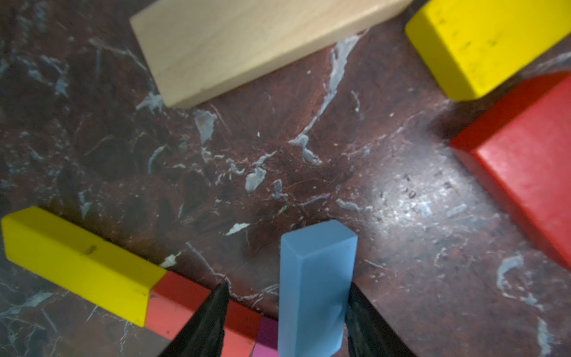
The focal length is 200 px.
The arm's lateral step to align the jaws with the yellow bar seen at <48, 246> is 13cm left.
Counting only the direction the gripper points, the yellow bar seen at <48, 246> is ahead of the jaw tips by 2cm.
